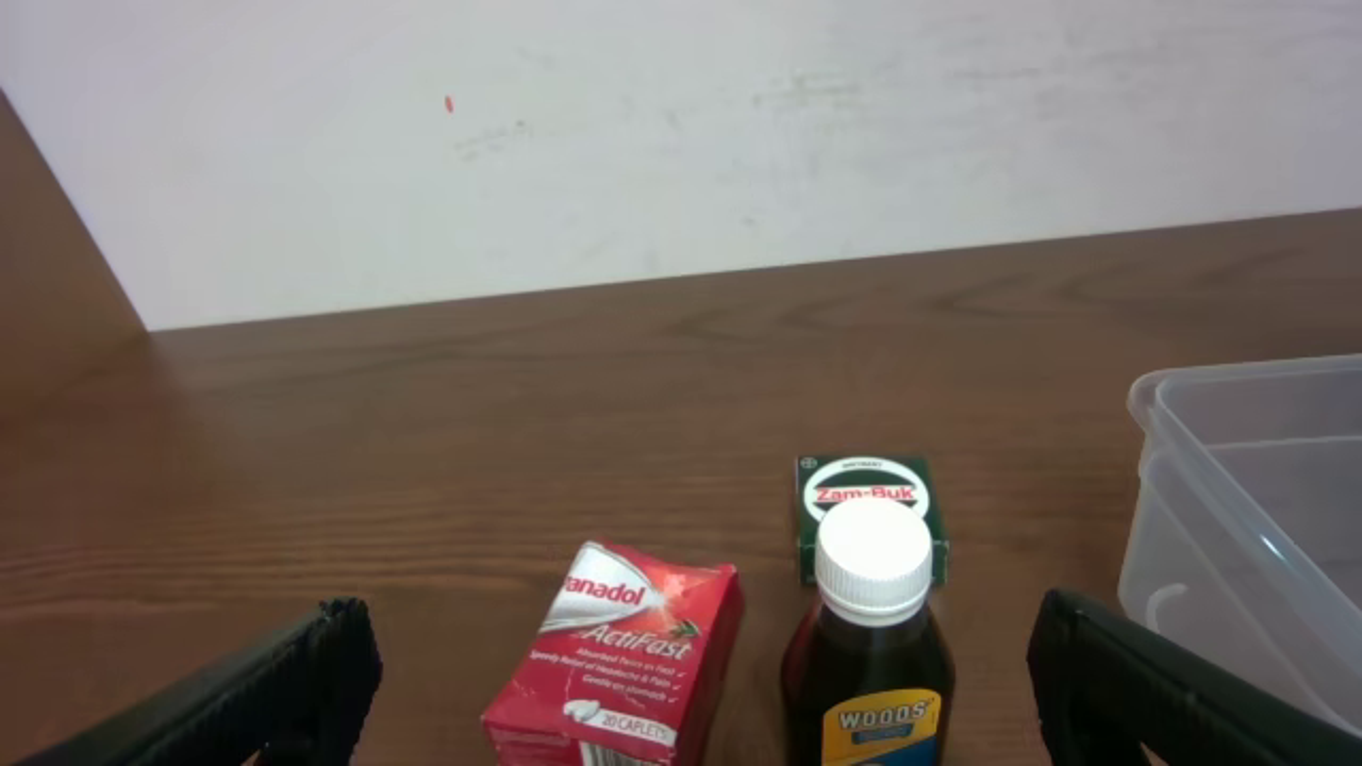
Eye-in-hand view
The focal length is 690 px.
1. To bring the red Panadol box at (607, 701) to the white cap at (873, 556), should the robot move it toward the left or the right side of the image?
right
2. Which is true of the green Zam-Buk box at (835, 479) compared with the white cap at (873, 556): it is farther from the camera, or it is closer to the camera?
farther
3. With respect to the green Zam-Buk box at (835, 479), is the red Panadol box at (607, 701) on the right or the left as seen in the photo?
left
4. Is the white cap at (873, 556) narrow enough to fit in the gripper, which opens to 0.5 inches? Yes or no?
no
